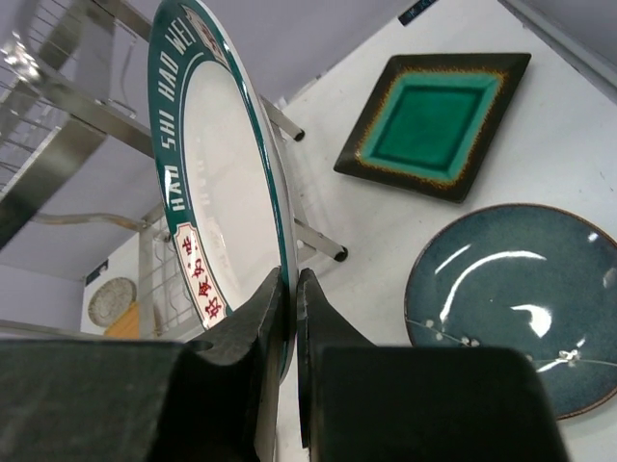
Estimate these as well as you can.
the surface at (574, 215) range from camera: 14.2 inches
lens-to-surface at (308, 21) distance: 26.1 inches
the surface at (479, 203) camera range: 17.6 inches
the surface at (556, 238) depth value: 14.6 inches
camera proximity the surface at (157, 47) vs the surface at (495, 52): the surface at (157, 47)
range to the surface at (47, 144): 11.4 inches
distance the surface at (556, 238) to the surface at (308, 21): 21.3 inches
